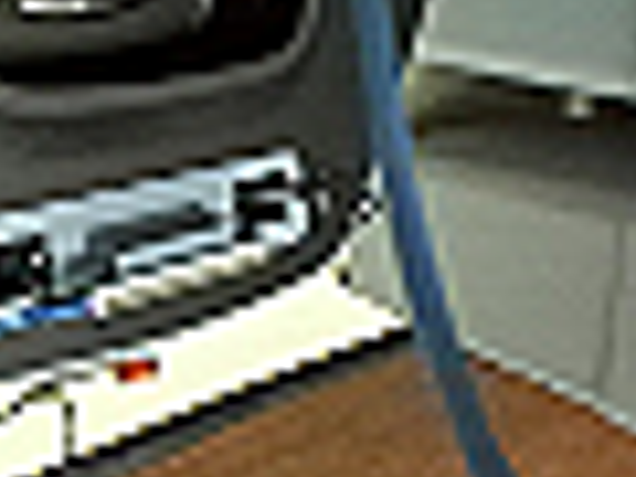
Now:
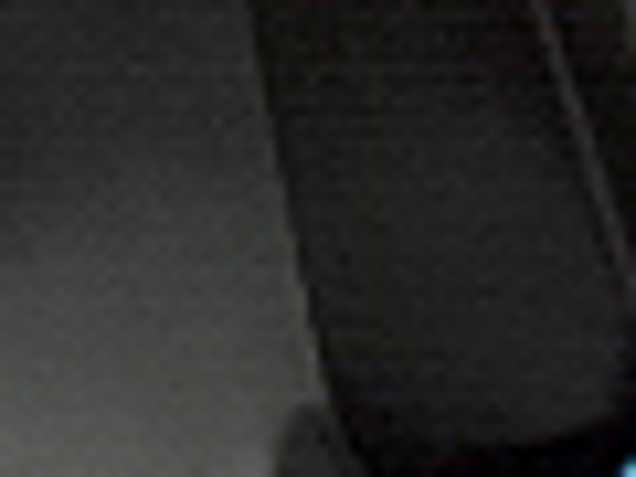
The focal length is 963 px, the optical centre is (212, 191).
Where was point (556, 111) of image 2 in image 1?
out of view
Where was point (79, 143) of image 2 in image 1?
out of view
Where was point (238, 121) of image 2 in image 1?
out of view
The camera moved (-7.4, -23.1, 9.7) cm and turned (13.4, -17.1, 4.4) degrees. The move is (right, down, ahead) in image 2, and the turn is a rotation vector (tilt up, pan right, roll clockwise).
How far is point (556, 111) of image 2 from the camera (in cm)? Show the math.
In image 1: out of view, so can't triangulate
Estimated depth ≈ 46.6 cm
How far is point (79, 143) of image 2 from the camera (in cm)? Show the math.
In image 1: out of view, so can't triangulate
Estimated depth ≈ 34.2 cm
